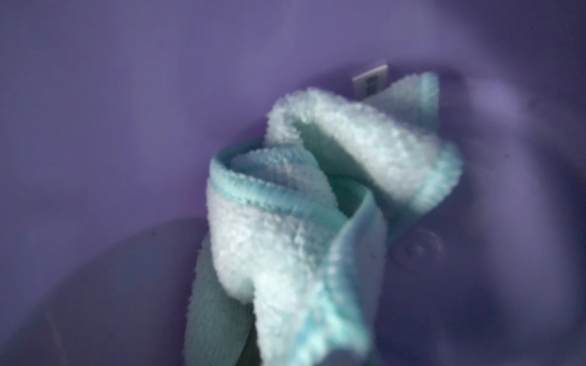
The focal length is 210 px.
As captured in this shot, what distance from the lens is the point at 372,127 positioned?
0.222 feet

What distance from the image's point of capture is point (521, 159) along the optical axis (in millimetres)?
85

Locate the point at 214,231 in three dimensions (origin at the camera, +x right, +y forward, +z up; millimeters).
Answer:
(-25, 73, -17)

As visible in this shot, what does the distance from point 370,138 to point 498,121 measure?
0.063 meters

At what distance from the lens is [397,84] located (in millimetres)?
74

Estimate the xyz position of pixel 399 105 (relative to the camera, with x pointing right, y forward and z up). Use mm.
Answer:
(41, 74, 25)

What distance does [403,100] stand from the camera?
73 millimetres

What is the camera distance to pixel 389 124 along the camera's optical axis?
6.6 centimetres

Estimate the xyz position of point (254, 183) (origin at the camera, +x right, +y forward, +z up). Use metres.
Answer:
(-0.010, 0.068, -0.001)

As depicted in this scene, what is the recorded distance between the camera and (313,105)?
0.239 ft

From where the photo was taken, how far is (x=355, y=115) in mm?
70

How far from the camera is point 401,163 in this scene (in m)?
0.066

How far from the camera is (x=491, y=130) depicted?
0.086m
